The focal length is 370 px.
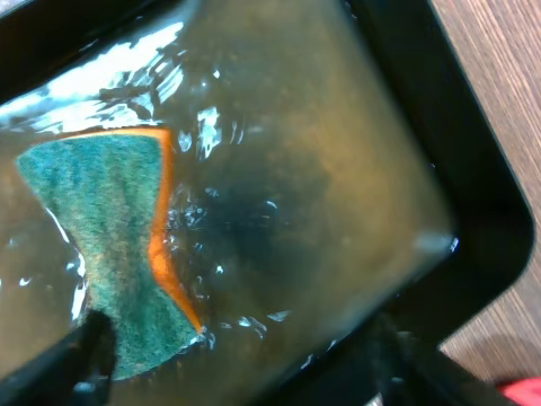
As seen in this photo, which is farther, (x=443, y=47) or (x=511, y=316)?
(x=511, y=316)

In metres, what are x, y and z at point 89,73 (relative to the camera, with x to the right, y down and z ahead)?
(-0.075, -0.053, 0.146)

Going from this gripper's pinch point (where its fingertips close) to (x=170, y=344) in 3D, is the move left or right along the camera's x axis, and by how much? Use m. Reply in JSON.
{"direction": "left", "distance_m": 0.030}

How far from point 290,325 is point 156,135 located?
0.110 metres

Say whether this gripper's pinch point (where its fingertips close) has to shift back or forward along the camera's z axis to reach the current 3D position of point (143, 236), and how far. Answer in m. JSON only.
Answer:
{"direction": "forward", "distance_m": 0.033}

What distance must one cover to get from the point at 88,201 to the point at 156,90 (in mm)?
60

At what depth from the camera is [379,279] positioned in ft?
0.619

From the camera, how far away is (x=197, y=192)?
0.162m

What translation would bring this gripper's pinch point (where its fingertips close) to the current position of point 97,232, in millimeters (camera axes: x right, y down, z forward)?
(-51, -24, 26)

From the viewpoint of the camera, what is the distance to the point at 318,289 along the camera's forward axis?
0.180 meters

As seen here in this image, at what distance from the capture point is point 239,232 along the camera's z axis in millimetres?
168

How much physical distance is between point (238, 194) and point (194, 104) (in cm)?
4.4

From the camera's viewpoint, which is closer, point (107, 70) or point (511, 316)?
point (107, 70)

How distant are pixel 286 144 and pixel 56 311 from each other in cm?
12.5

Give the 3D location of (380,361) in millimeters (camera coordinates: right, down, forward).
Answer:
(26, 38, 89)

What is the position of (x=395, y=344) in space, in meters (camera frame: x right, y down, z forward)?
(0.027, 0.031, 0.080)

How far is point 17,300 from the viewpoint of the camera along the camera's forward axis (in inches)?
5.67

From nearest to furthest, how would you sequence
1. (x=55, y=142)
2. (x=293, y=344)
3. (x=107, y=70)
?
(x=55, y=142), (x=107, y=70), (x=293, y=344)

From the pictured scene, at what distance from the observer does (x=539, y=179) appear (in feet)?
0.720

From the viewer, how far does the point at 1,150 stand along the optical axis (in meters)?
0.139

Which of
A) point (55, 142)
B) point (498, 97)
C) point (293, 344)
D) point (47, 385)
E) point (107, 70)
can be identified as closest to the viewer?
point (47, 385)

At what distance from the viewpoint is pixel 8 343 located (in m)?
0.144

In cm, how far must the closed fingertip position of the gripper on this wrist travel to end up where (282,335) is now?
8.8

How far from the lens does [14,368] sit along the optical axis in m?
0.145

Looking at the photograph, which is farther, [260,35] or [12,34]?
[260,35]

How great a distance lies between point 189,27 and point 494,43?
0.163m
